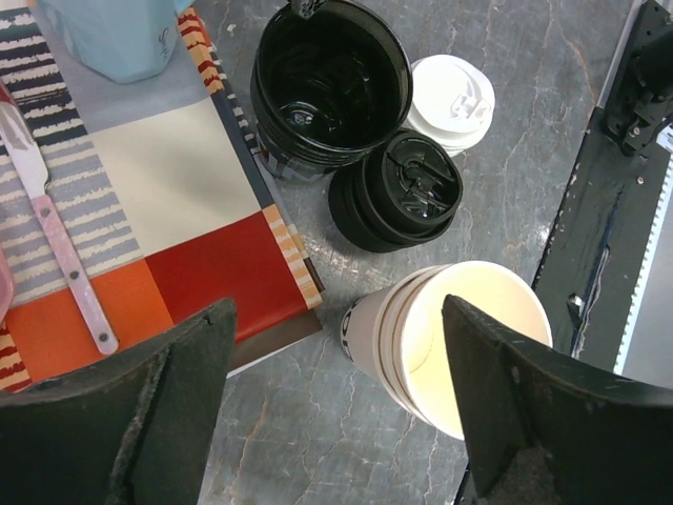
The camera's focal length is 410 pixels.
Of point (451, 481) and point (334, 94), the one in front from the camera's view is point (334, 94).
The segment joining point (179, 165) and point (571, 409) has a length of 31 cm.
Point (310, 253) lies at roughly 33 cm from the camera.
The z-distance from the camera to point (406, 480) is 33 cm.
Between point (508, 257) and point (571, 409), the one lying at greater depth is point (508, 257).
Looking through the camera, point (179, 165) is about 31 cm away.
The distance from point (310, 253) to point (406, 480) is 20 cm.
